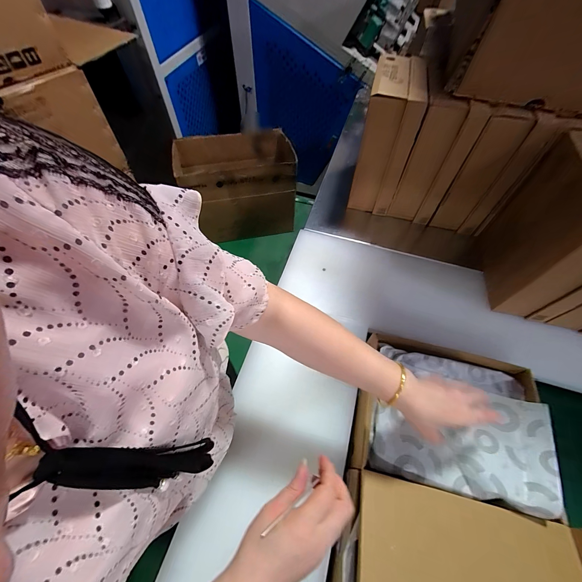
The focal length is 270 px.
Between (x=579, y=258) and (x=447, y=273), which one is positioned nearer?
(x=579, y=258)

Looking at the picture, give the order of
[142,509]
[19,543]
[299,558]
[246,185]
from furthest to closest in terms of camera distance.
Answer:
[246,185]
[299,558]
[142,509]
[19,543]

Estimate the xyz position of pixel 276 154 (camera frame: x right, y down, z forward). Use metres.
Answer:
(-0.079, -0.763, 1.507)

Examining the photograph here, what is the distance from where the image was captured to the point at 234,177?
1.30 metres

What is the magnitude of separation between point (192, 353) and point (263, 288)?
0.325 ft

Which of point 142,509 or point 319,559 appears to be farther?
point 319,559

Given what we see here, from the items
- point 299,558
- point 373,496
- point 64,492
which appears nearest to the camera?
point 64,492

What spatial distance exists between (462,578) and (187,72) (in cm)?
196.7

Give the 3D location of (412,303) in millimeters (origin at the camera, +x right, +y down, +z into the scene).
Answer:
(311, 33, 688)

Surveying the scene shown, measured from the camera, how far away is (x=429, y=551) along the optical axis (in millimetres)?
356

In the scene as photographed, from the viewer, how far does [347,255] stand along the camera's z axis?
0.74 meters

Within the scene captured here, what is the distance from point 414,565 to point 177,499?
1.038 feet

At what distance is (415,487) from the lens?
1.326 ft

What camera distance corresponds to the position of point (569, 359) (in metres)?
0.58

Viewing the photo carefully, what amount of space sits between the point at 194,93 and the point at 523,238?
5.466 feet

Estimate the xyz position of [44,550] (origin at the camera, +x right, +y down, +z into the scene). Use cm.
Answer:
(-15.8, 16.7, 17.3)

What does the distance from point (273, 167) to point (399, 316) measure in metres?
0.99

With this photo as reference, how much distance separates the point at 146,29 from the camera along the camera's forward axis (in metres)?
1.15

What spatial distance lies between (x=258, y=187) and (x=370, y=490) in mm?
1329

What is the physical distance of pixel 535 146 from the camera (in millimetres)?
553

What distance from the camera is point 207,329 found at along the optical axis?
23.8 centimetres

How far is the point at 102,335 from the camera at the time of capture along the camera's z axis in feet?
0.60

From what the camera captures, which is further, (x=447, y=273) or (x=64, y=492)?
(x=447, y=273)
